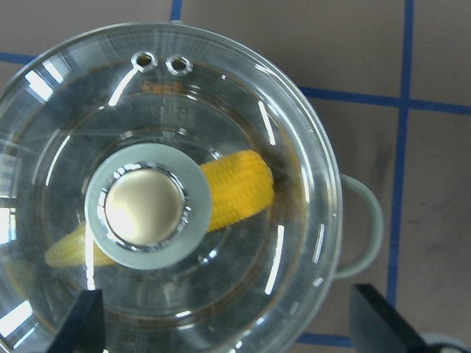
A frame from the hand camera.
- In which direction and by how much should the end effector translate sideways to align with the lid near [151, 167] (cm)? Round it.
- 3 centimetres to the left or so.
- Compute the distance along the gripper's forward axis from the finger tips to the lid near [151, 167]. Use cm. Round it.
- About 4 centimetres, forward only.
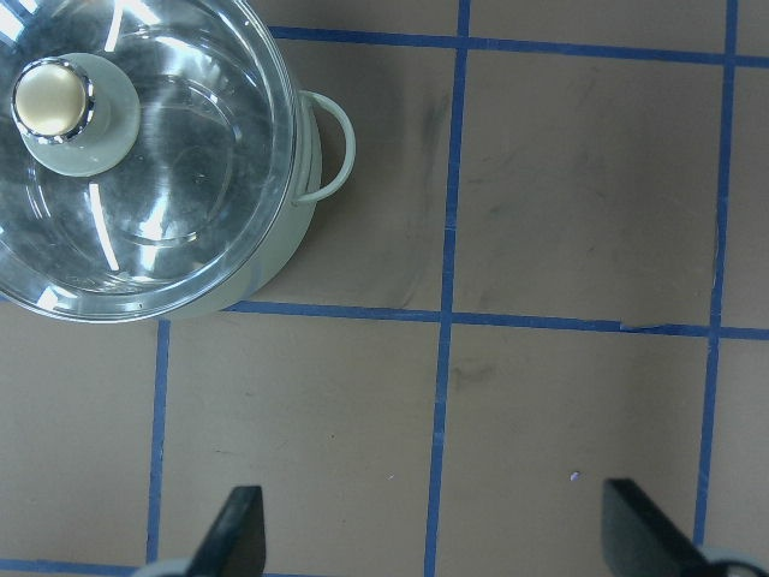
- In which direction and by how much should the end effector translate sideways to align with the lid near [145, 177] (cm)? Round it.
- 18 centimetres to the left or so.
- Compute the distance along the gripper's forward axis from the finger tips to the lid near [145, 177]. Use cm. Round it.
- About 23 centimetres, forward only.
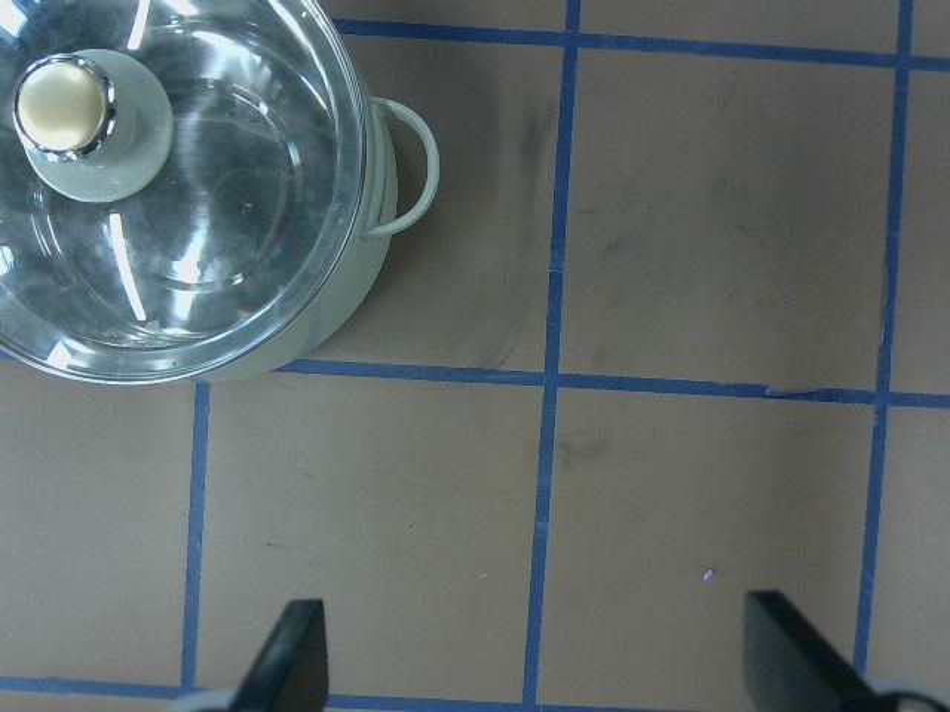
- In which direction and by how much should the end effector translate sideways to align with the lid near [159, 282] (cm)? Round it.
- 19 centimetres to the left or so.
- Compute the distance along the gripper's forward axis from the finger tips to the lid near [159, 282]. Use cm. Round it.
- About 23 centimetres, forward only.
